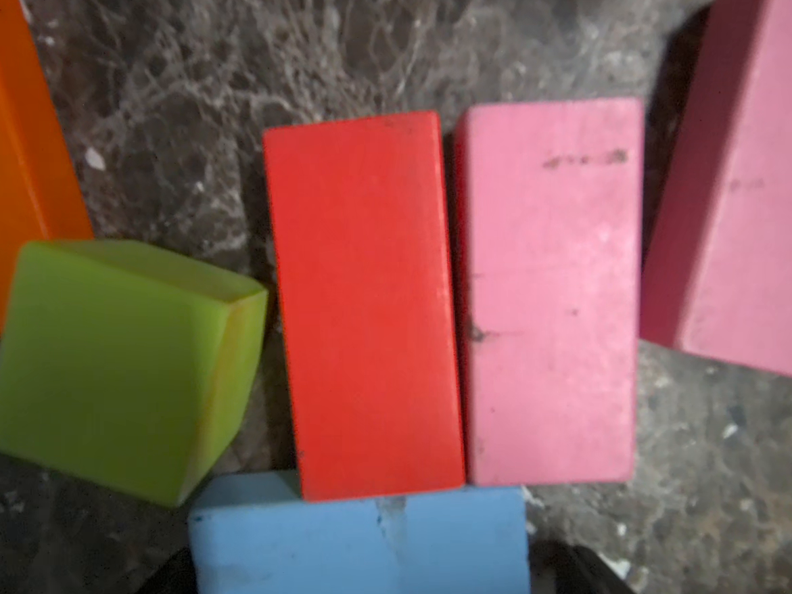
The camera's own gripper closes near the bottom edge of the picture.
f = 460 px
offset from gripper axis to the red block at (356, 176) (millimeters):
3 left; 72 up
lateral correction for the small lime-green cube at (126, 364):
left
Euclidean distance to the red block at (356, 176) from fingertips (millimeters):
74
